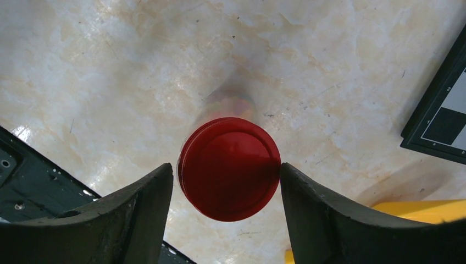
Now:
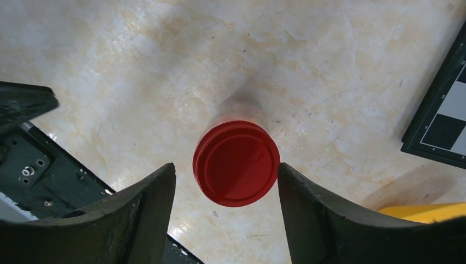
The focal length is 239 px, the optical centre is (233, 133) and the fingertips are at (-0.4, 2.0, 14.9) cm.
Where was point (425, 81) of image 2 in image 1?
[429, 71]
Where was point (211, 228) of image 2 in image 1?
[200, 227]
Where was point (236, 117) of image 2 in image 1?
[225, 112]
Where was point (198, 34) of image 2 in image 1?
[179, 16]
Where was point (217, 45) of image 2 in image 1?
[203, 30]
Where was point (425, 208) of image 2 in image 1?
[423, 205]
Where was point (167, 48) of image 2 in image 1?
[144, 33]
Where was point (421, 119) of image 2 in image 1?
[424, 113]
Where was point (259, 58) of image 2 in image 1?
[250, 44]
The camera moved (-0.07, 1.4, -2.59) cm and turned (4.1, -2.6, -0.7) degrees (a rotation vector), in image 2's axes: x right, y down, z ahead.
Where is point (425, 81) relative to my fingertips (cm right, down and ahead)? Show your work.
Match in image 1: (429, 71)
Lens distortion: small
Without the rotation = (429, 71) rotated by (-4.1, 2.6, 0.7) degrees = (445, 89)
Shift in x = 445 − 425 = 20 px
Pixels from centre = 445 − 233 = 212 px
Depth = (focal length × move right − pixels from centre × move ahead) ÷ shift = (239 × (-0.07) − 212 × (-2.59)) ÷ 20 = (-16.73 − (-549.08)) ÷ 20 = 532.35 ÷ 20 = 26.6 cm
Right of the camera ≈ 21.7 cm
Down from the camera ≈ -5.9 cm
From the fingertips = (right, down, depth) − fingertips = (21.7, -5.9, 26.6) − (-0.4, 2.0, 14.9) = (22.1, -7.9, 11.7) cm
Between the fingers? no
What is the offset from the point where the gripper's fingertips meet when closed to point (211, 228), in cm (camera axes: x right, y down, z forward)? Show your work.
Match in image 1: (200, 227)
Lens distortion: small
Without the rotation = (200, 227) rotated by (-4.1, 2.6, 0.7) degrees = (209, 246)
Shift in y = 246 − 228 = 18 px
Pixels from centre = 246 − 133 = 113 px
Depth = (focal length × move down − pixels from centre × move ahead) ÷ shift = (239 × 1.4 − 113 × (-2.59)) ÷ 18 = (334.6 − (-292.67)) ÷ 18 = 627.27 ÷ 18 = 34.8 cm
Right of the camera = (x − centre x) × depth ÷ focal length = (211 − 233) × 34.8 ÷ 239 = -3.2 cm
Down from the camera = (y − centre y) × depth ÷ focal length = (228 − 133) × 34.8 ÷ 239 = 13.8 cm
From the fingertips = (right, down, depth) − fingertips = (-3.2, 13.8, 34.8) − (-0.4, 2.0, 14.9) = (-2.8, 11.8, 19.9) cm
Between the fingers? no
